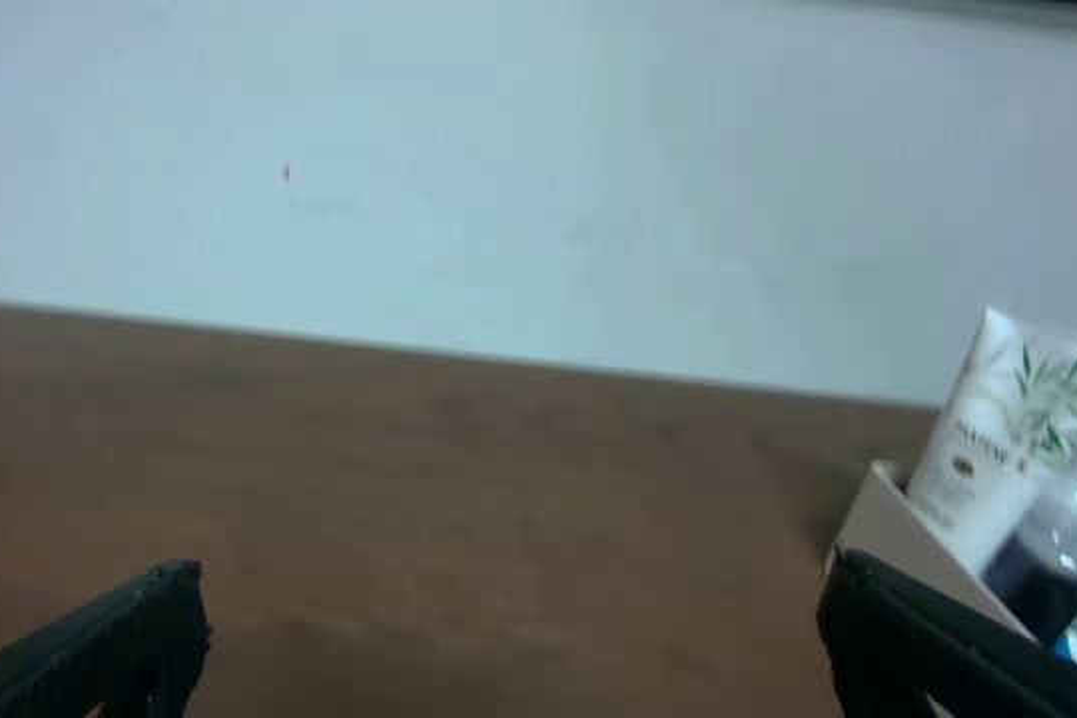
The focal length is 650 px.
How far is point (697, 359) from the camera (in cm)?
67.0
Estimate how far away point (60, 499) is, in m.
0.431
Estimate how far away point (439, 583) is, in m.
0.403
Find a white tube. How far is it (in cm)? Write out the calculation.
Location: (1044, 381)
Edges: (927, 521), (1069, 333)
Size in pixels = sqrt((1069 - 927)^2 + (521 - 333)^2) = 236 px
Real size: about 12.1 cm
Depth = focal length * real size / size in pixels = 650 * 12.1 / 236 = 33.3 cm
